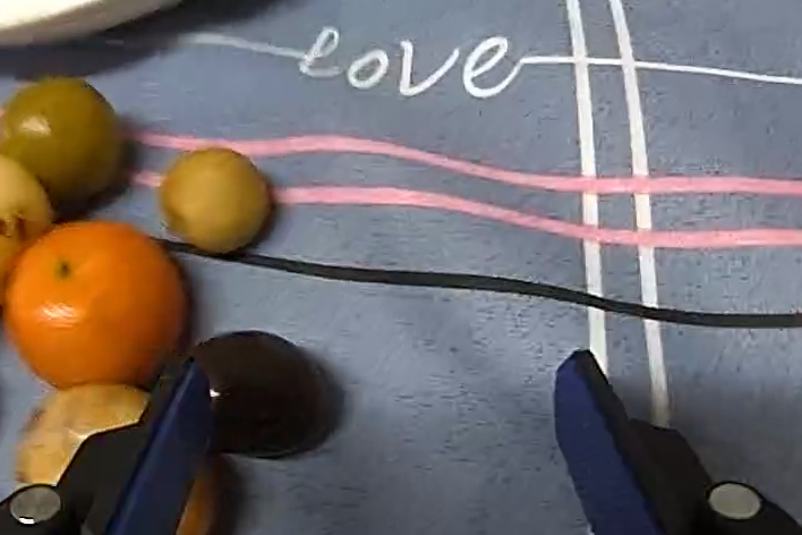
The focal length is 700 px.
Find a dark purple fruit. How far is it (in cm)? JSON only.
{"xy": [272, 408], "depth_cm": 13.8}
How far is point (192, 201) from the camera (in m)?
0.17
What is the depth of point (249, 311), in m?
0.17
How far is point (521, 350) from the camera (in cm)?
15.0
